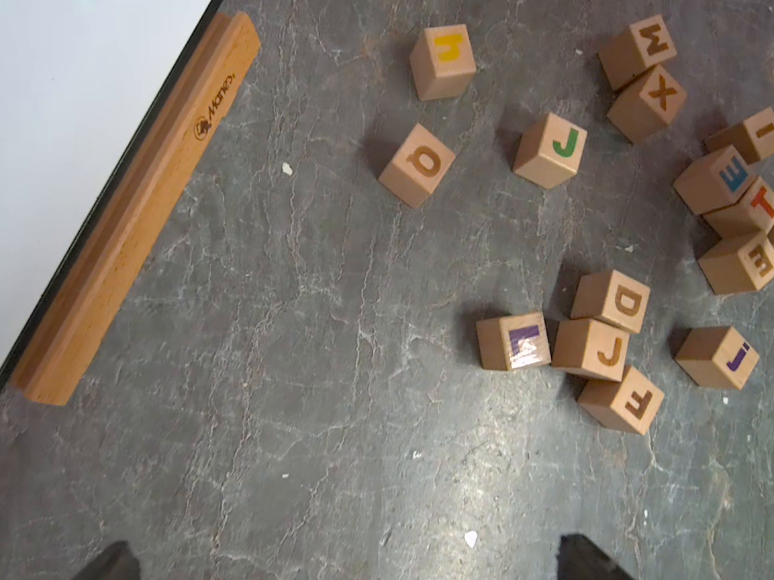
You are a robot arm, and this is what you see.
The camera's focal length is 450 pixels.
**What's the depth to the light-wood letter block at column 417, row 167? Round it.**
26 cm

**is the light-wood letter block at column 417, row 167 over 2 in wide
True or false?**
false

